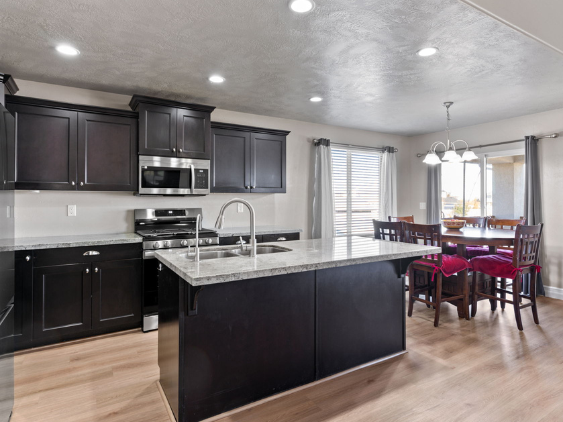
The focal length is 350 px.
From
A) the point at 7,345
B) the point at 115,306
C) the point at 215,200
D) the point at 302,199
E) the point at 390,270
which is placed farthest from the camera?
the point at 302,199

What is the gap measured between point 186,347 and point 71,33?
2.23 meters

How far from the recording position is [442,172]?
5726 mm

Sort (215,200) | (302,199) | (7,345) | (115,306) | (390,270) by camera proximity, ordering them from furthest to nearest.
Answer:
(302,199) → (215,200) → (115,306) → (390,270) → (7,345)

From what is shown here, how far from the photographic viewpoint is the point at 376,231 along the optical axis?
404 centimetres

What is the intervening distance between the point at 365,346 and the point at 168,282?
1498 millimetres

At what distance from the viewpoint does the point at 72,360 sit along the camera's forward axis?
281 cm

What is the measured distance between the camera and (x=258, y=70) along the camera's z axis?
121 inches

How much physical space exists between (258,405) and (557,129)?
15.8 feet

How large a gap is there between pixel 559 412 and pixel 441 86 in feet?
9.27

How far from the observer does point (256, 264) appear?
1.94 meters

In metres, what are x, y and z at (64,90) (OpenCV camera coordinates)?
(-2.22, -1.23, 3.54)

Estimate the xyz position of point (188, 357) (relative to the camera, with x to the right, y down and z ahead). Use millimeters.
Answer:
(-511, 805, 1930)

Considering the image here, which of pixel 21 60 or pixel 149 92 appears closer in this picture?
pixel 21 60

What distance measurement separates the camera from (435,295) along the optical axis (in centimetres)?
349

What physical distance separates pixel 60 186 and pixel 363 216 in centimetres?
430

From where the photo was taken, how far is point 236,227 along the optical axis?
15.1ft

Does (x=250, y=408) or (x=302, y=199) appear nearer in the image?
(x=250, y=408)

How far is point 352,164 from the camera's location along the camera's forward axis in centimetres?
570

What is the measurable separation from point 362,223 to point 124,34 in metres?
4.45

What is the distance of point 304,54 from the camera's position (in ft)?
8.95

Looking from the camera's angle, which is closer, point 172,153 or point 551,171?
point 172,153

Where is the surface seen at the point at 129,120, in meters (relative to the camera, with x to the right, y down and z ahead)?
(-1.58, -0.94, 3.60)
